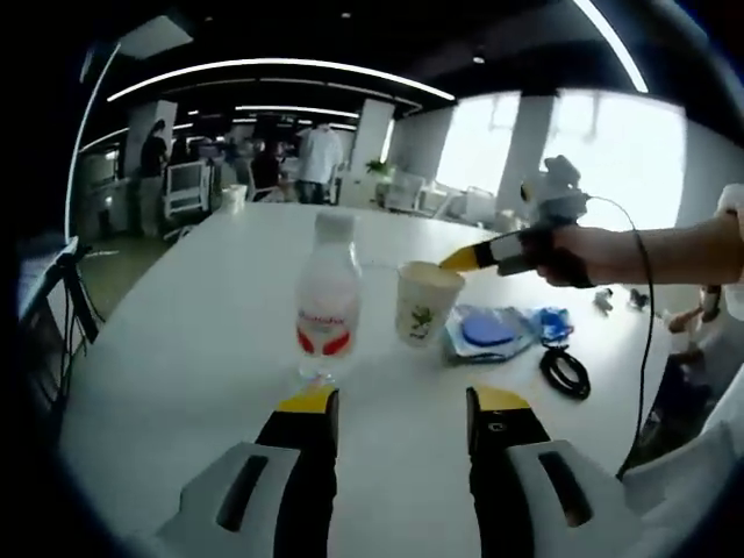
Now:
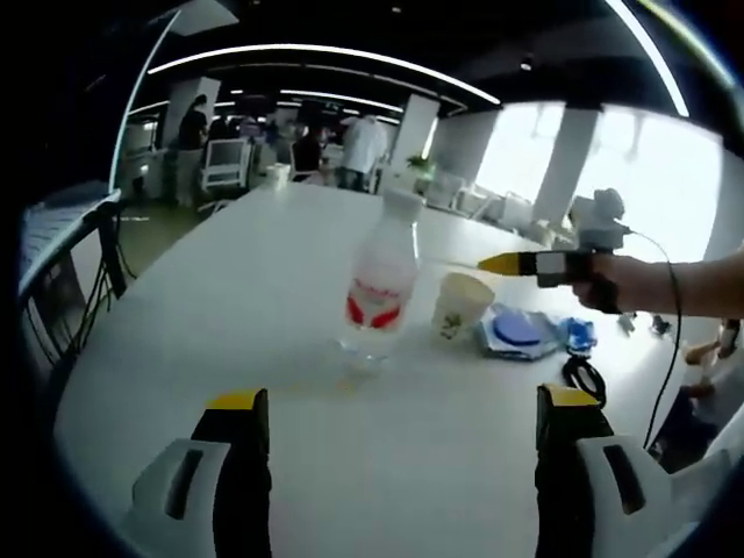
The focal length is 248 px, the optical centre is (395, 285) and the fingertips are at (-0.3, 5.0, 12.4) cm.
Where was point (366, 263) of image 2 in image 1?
[307, 293]
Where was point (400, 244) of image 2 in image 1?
[340, 268]
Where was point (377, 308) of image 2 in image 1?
[325, 336]
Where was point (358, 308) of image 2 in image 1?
[307, 338]
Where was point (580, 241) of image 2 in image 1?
[538, 216]
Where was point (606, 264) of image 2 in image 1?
[568, 237]
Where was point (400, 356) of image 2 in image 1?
[365, 375]
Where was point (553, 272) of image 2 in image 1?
[509, 256]
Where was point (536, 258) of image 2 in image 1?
[491, 246]
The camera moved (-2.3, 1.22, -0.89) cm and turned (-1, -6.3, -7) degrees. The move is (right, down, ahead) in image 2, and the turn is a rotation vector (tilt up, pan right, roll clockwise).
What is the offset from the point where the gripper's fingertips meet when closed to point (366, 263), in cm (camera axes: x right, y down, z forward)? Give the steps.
In image 1: (307, 293)
Lens distortion: too large to triangulate
Depth ≈ 18.9 cm
Right of the camera = (x - centre x) * depth / focal length = (366 - 395) * 18.9 / 248 = -2.2 cm
Down from the camera = (y - centre y) * depth / focal length = (263 - 285) * 18.9 / 248 = -1.7 cm
From the fingertips = (right, down, depth) - fingertips = (-2.2, -1.7, 18.9) - (-0.3, 5.0, 12.4) = (-1.9, -6.7, 6.5) cm
Would the fingertips close on that exact spot? no
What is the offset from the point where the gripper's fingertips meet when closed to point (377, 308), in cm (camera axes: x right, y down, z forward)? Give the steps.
In image 1: (325, 336)
Lens distortion: too large to triangulate
Depth ≈ 20.0 cm
Right of the camera = (x - centre x) * depth / focal length = (377 - 395) * 20.0 / 248 = -1.5 cm
Down from the camera = (y - centre y) * depth / focal length = (308 - 285) * 20.0 / 248 = 1.9 cm
From the fingertips = (right, down, depth) - fingertips = (-1.5, 1.9, 20.0) - (-0.3, 5.0, 12.4) = (-1.2, -3.1, 7.6) cm
Would the fingertips close on that exact spot? no
